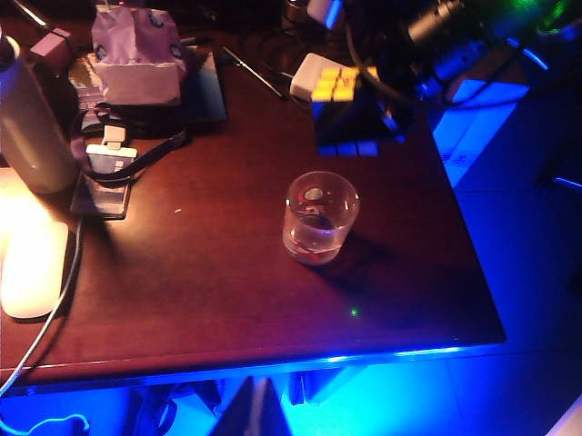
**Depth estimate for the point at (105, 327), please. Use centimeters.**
~43.7 centimeters

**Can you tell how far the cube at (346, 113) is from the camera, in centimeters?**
~33.7 centimeters

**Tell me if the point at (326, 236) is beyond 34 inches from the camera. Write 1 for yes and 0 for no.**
0

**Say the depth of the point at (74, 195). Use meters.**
~0.505 meters

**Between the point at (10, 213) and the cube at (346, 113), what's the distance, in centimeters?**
~41.6 centimeters

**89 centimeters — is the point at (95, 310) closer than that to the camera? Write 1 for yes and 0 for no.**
1

